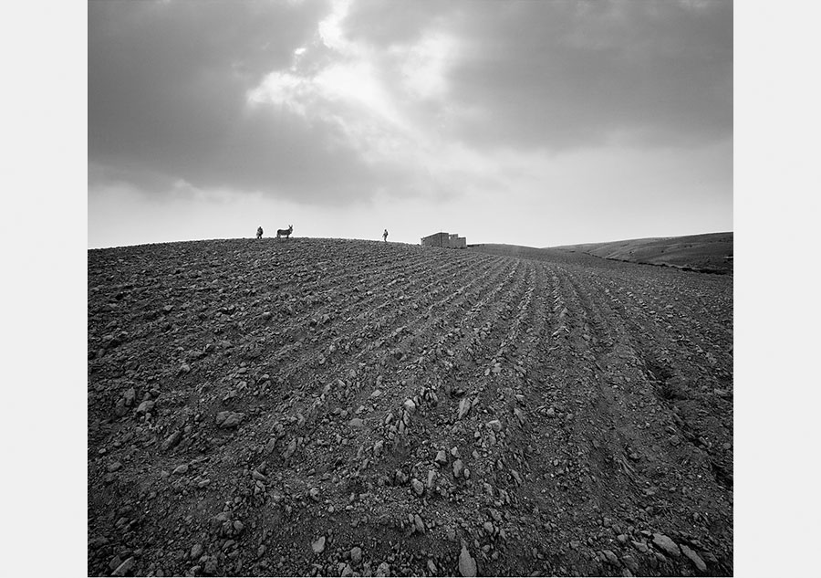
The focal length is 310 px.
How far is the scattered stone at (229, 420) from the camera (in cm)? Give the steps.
Edges: (215, 419), (245, 419)
Actual size ≈ 39.9 cm
Size in pixels = 245 − 215 = 30 px
Distance = focal length × actual size / size in pixels = 310 × 39.9 / 30 = 412.3 cm
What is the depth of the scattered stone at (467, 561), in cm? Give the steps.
Edges: (466, 543), (466, 576)
Actual size ≈ 29.7 cm
Size in pixels = 576 − 543 = 33 px
Distance = focal length × actual size / size in pixels = 310 × 29.7 / 33 = 279.0 cm
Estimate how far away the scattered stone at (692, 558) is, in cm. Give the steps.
Edges: (681, 544), (706, 570)
Actual size ≈ 33.9 cm
Size in pixels = √((706 − 681)² + (570 − 544)²) = 36 px
Distance = focal length × actual size / size in pixels = 310 × 33.9 / 36 = 291.9 cm
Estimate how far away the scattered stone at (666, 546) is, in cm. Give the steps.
Edges: (652, 535), (680, 554)
Actual size ≈ 32.4 cm
Size in pixels = √((680 − 652)² + (554 − 535)²) = 34 px
Distance = focal length × actual size / size in pixels = 310 × 32.4 / 34 = 295.4 cm
